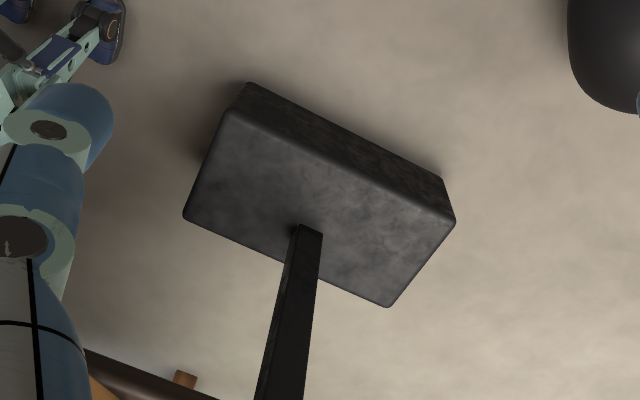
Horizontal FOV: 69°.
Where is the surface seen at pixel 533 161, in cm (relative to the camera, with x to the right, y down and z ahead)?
(52.7, -9.5, 116.0)

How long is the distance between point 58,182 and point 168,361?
1.700 m

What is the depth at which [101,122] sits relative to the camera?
112 millimetres

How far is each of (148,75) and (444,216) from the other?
2.506 ft

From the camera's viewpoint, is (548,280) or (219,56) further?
(548,280)

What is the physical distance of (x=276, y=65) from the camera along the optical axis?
1.090m

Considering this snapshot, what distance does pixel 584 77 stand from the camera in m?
0.852

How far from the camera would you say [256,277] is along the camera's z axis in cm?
140.7

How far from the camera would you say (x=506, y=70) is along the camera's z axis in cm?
105.8

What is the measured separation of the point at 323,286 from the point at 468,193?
50.1 centimetres

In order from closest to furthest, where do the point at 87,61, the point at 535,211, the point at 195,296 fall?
the point at 87,61
the point at 535,211
the point at 195,296

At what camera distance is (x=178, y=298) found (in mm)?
1472

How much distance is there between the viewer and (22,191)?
8.0 cm

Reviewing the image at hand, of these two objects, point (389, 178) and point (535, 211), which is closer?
point (389, 178)

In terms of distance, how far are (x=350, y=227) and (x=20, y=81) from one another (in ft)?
2.276

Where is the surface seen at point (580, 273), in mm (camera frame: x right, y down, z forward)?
(728, 205, 1314)

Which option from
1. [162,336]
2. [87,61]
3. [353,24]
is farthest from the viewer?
[162,336]

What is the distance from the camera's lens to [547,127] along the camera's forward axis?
1.115m

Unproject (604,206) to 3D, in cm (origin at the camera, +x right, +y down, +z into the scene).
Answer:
(73.0, 1.7, 120.7)

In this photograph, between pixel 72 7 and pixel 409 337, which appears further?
pixel 409 337

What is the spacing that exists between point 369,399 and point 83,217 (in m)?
1.108

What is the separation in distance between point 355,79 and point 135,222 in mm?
742

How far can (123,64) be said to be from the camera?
1.116m
